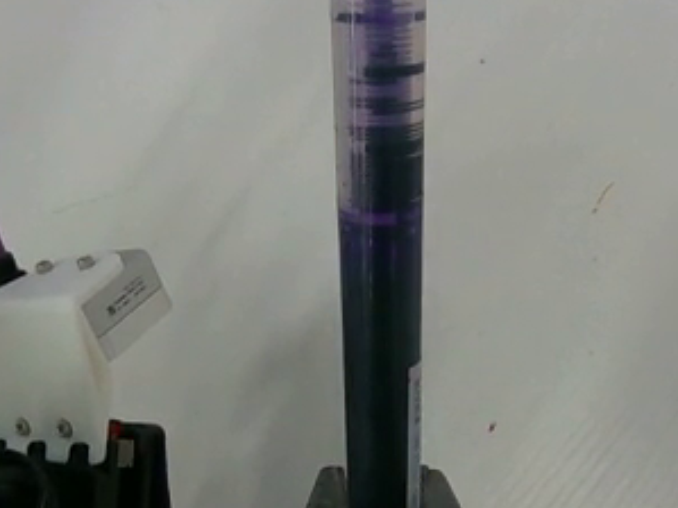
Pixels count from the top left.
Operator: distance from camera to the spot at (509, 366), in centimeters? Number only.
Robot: 33.5
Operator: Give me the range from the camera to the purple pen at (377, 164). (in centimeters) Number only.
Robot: 9.3
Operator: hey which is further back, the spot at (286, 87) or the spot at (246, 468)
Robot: spot at (286, 87)
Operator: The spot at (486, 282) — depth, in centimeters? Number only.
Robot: 35.3
